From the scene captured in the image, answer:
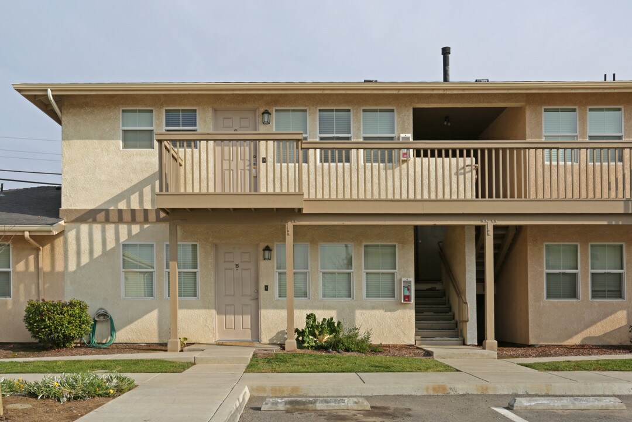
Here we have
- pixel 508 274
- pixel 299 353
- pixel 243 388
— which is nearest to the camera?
pixel 243 388

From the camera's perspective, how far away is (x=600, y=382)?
8742 millimetres

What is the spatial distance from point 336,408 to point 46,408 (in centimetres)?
345

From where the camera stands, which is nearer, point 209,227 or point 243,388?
point 243,388

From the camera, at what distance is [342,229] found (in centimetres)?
1341

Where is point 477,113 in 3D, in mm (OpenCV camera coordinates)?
(4059, -2453, 15148)

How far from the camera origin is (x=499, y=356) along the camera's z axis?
1191 cm

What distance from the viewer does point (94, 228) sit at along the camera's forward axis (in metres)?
13.3

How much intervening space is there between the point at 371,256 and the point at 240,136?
13.4 ft

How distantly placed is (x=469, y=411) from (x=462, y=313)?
5987 millimetres

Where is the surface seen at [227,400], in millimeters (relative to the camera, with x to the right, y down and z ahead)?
(-1093, 2334, 7418)

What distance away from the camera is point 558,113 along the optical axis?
44.3 feet

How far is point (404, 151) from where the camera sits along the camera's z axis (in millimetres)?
13086

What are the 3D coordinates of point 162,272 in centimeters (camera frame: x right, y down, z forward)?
(-339, 135, 1327)

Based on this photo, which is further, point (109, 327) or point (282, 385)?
point (109, 327)

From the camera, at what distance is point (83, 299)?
43.2ft

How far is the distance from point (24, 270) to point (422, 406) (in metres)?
9.52

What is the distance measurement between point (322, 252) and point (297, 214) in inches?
61.7

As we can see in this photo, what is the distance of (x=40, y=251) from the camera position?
43.0ft

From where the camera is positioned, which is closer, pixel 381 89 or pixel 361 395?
pixel 361 395

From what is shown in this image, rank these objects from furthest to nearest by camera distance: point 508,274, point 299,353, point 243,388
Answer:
point 508,274 → point 299,353 → point 243,388

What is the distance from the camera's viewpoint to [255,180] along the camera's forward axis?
13.1m

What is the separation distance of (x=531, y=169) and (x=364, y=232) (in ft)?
12.8
